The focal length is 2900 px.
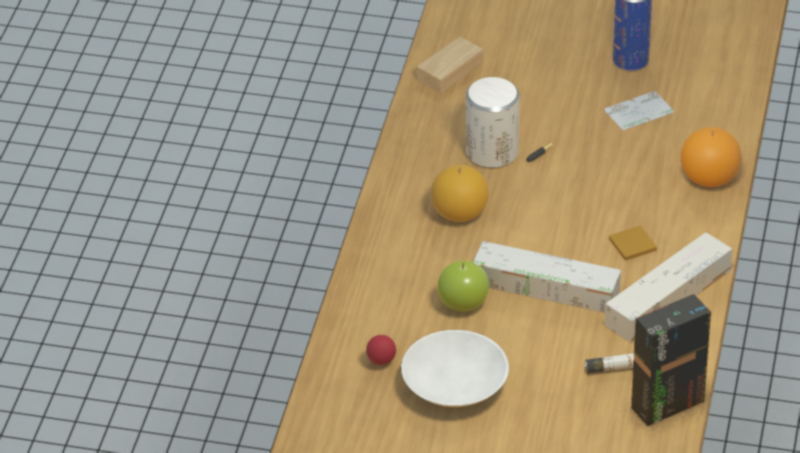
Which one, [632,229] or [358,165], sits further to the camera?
[358,165]

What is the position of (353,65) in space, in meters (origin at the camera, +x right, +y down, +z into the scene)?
(-0.090, -0.309, 5.572)

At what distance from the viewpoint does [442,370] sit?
376.1cm

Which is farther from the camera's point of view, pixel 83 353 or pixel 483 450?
pixel 83 353

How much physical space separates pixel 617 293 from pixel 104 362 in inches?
54.12

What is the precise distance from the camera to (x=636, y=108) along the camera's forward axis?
4.16 meters

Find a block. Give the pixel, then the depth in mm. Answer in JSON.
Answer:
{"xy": [450, 64], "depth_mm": 4202}

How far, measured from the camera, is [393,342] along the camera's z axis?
3.76 metres

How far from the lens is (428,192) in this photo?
403.2 cm

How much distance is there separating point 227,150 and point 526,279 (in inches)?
64.09

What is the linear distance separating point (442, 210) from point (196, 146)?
151.6cm

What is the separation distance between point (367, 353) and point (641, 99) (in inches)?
26.21

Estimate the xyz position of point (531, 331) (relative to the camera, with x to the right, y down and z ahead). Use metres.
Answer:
(0.173, 0.139, 3.818)

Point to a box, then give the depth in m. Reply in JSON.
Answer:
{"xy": [670, 360], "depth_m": 3.625}

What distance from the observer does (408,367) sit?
374.3 centimetres

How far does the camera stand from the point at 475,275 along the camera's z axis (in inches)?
150.21

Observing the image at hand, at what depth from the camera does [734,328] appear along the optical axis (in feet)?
16.43

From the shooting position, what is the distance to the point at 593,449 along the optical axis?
3.66 m

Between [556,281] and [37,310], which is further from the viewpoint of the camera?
[37,310]
